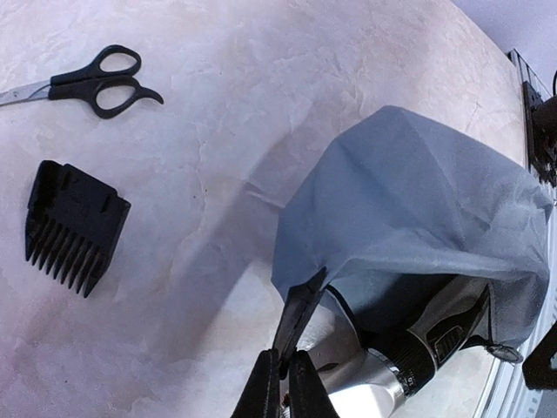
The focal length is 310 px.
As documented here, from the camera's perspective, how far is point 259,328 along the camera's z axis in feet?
0.485

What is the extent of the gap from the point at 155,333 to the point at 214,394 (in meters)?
0.042

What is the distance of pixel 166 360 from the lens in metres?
0.129

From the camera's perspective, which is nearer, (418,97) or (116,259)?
(116,259)

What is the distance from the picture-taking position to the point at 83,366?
0.374ft

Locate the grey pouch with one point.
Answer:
(409, 218)

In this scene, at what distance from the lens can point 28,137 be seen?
0.434ft

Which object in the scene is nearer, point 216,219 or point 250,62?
point 216,219

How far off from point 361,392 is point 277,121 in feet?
0.513

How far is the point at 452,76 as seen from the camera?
27.9 cm

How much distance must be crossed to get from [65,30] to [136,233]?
16.2 centimetres

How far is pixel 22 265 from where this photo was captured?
11.6cm

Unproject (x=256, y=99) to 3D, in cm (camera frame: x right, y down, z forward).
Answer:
(-1.4, -6.9, 18.5)

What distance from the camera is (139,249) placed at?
14.0cm

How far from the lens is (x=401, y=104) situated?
0.754ft

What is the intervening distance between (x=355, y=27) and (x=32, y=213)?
285 millimetres

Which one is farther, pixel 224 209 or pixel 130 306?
pixel 224 209

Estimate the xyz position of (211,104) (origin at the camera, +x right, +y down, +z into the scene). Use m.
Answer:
(-0.041, -0.063, 0.174)
